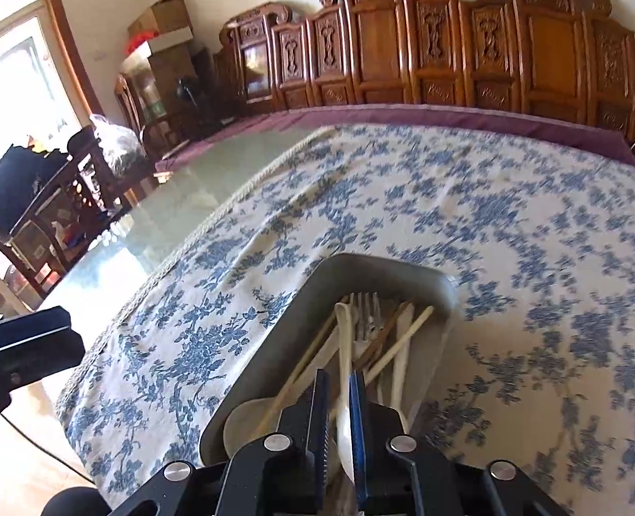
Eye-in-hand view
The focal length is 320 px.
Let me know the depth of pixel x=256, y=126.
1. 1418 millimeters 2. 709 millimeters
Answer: 1
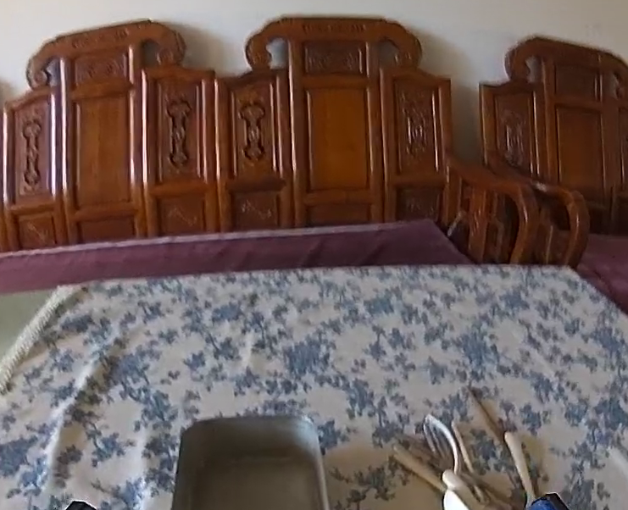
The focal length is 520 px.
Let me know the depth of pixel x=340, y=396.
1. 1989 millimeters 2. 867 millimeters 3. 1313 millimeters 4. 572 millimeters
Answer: 4
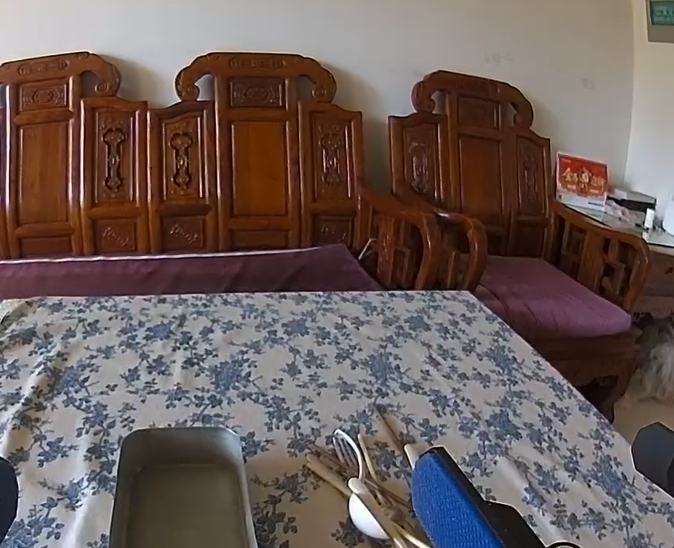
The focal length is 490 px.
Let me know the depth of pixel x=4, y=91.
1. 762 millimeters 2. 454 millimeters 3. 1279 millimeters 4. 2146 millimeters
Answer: 3
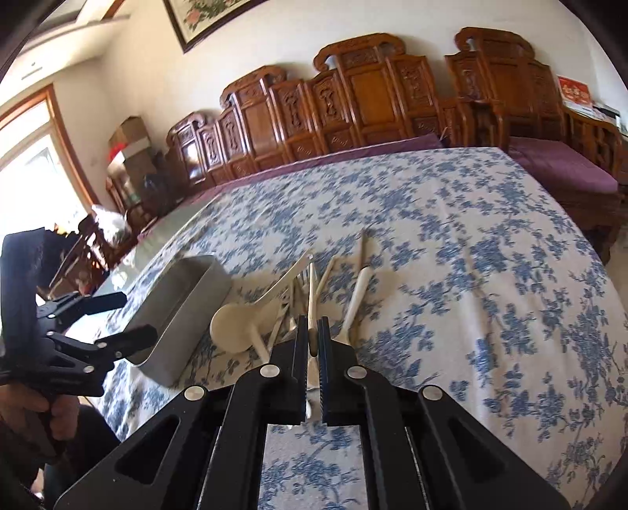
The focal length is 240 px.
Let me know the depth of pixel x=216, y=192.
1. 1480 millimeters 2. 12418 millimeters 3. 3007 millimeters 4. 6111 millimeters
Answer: 1
